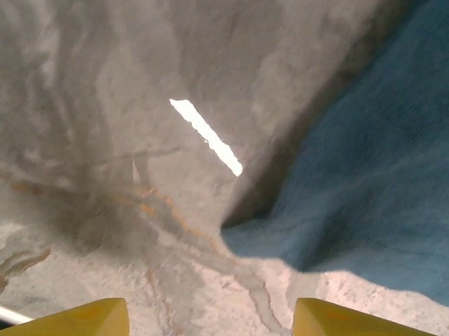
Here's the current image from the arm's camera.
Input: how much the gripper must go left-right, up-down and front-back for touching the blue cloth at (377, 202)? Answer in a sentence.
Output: I'd say 1.6 inches right, 1.3 inches up and 0.2 inches forward.
